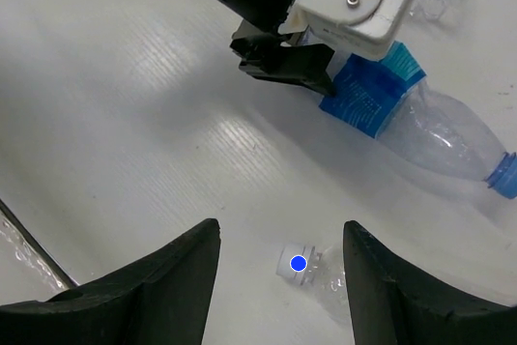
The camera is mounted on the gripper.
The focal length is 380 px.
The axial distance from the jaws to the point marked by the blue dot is 6 cm.
